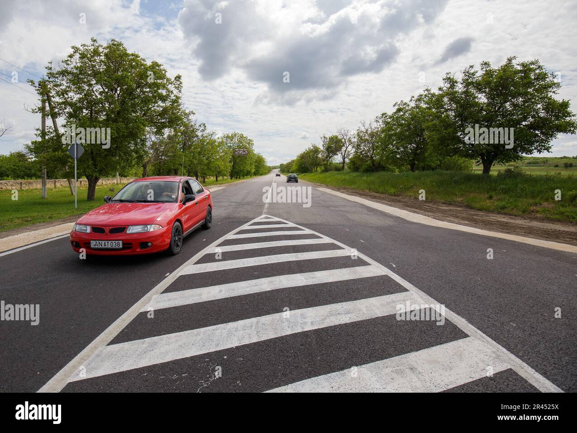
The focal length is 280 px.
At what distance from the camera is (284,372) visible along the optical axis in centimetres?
240

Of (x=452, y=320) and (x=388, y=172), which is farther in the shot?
(x=388, y=172)

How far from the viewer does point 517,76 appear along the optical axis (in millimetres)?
17585

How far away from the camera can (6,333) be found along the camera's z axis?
10.0 ft

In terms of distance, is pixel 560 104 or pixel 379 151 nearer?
pixel 560 104

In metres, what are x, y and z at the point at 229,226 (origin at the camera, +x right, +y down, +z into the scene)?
(-2.02, 0.35, 9.62)

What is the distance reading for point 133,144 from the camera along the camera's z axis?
63.7 feet

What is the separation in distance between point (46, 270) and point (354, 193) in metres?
24.2

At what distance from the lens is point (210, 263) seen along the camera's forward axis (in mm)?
5577

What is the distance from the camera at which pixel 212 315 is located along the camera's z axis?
3.49m

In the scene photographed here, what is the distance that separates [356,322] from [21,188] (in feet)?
134

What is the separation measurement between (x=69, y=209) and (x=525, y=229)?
20295mm

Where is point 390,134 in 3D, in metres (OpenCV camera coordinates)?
(13.79, -11.12, 38.21)

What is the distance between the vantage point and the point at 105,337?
297 centimetres

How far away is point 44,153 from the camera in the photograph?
17.1 meters

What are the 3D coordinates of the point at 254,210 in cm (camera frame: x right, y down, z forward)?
(-166, -27, 1370)

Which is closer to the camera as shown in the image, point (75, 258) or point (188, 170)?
point (75, 258)

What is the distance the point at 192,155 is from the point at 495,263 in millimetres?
41146

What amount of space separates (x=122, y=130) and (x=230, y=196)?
8550mm

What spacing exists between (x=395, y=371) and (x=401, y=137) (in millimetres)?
38513
